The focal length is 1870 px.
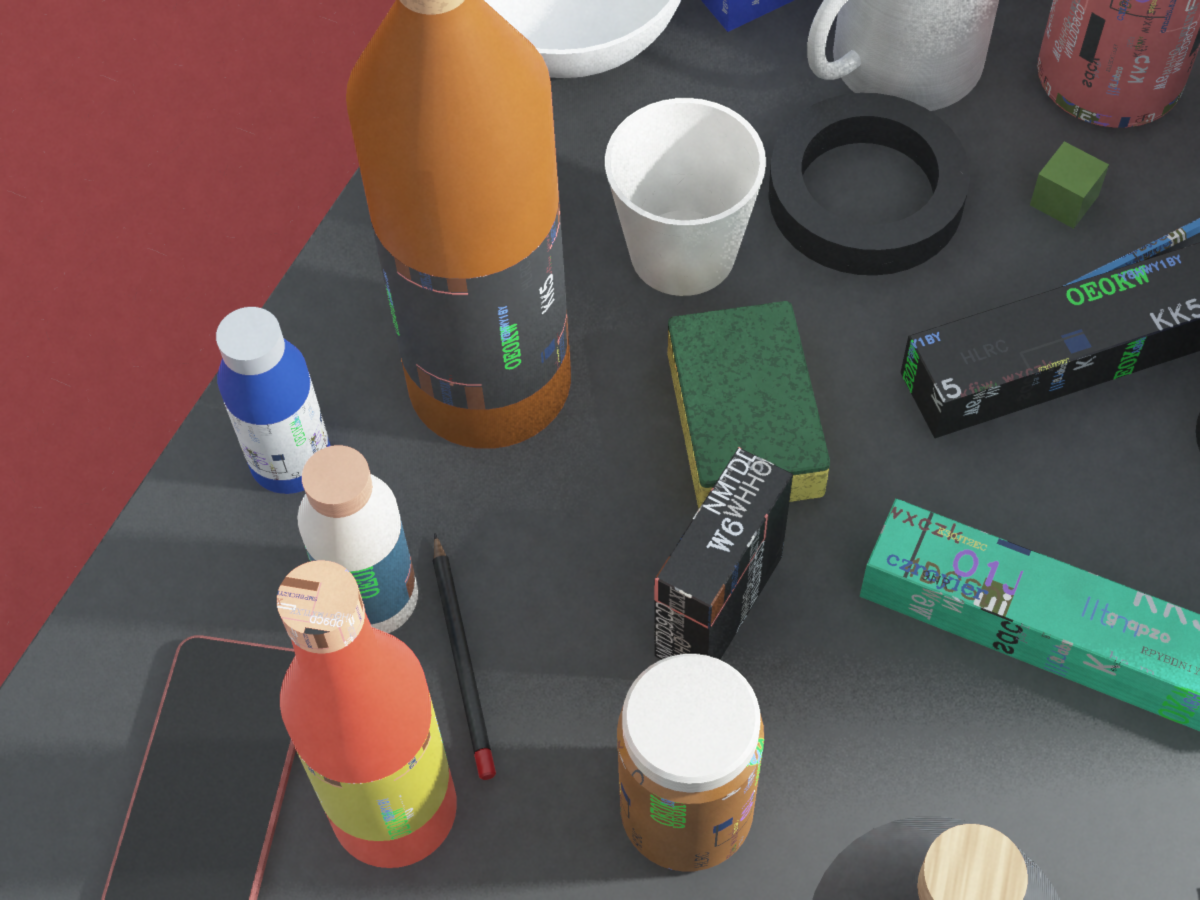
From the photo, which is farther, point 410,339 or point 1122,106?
point 1122,106

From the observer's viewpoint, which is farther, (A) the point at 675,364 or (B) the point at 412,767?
(A) the point at 675,364

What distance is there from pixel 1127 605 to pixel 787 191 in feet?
0.98

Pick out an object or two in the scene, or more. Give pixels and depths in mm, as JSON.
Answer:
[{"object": "box", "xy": [722, 559], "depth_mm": 847}]

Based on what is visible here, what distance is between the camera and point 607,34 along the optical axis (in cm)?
111.6

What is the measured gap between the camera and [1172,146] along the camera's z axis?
1069 millimetres

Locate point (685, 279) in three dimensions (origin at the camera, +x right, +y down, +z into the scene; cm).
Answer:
(4.6, -9.2, 100.7)

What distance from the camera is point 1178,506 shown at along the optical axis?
954 millimetres

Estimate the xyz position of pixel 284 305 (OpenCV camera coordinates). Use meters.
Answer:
(-0.174, -0.080, 1.029)

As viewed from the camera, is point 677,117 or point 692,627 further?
point 677,117

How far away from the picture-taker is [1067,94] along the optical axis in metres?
1.06

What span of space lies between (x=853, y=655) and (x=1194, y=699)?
0.526ft

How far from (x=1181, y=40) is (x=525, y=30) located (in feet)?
1.24

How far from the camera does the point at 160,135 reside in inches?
75.77

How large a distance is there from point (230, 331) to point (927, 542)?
34.9cm

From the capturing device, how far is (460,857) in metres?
0.87

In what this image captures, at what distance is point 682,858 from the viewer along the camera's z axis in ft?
2.77

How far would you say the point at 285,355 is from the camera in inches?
35.15
